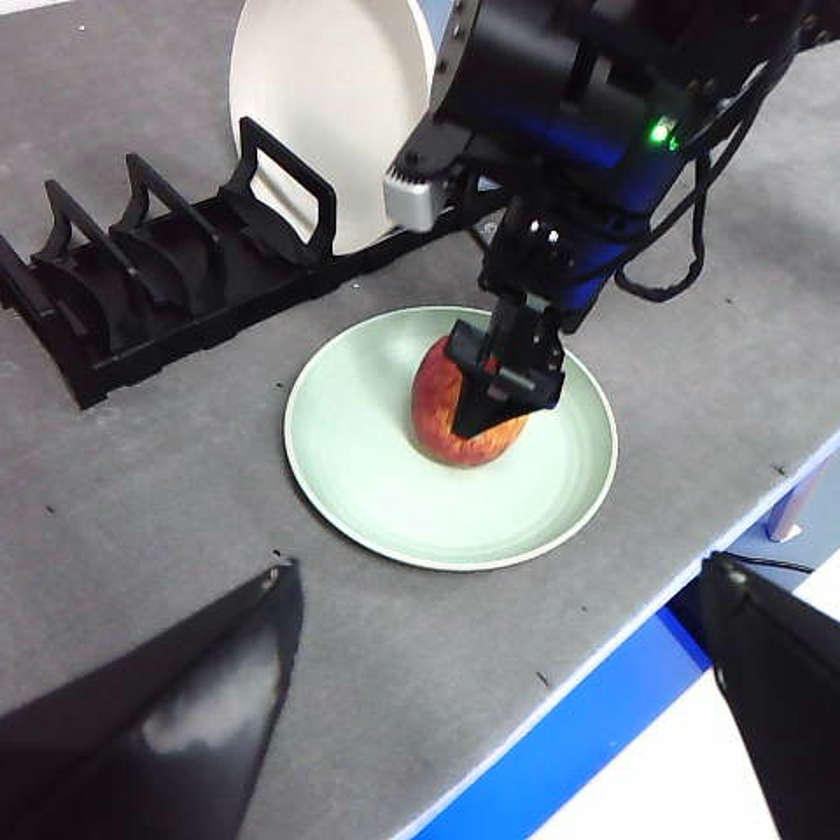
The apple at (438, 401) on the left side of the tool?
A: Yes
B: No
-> A
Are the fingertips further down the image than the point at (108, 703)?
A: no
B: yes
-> A
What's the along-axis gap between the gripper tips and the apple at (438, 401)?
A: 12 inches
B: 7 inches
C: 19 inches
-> A
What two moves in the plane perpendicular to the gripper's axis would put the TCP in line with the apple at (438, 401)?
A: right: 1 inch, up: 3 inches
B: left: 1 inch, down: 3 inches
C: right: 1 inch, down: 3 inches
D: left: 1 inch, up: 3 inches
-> B
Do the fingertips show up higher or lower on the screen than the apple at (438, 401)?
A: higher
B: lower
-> B
